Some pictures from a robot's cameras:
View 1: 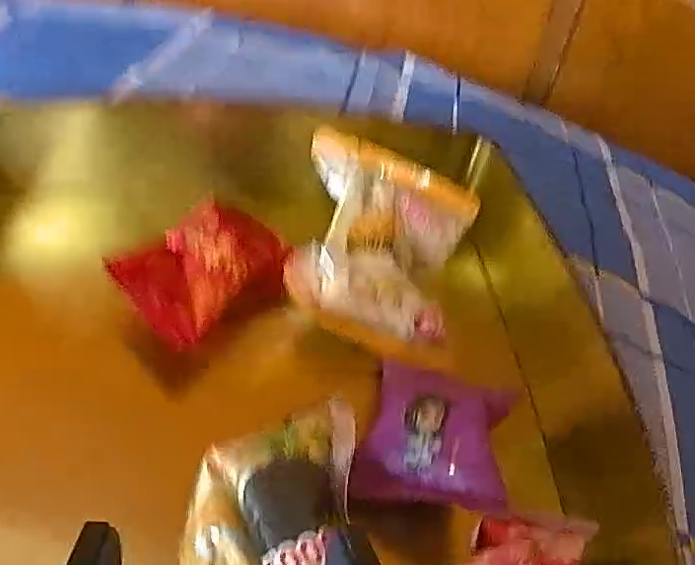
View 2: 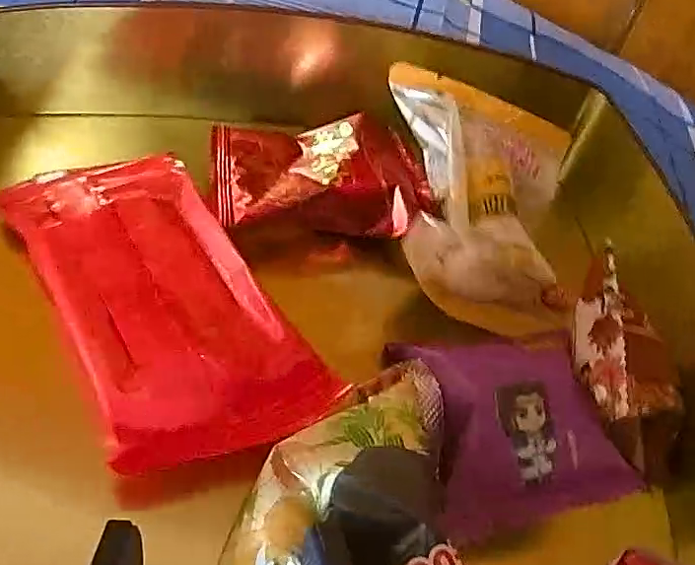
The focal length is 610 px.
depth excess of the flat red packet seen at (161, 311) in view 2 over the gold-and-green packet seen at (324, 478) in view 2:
24 millimetres.
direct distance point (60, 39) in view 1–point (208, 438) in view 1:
366 millimetres.
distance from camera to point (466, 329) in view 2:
196 millimetres.
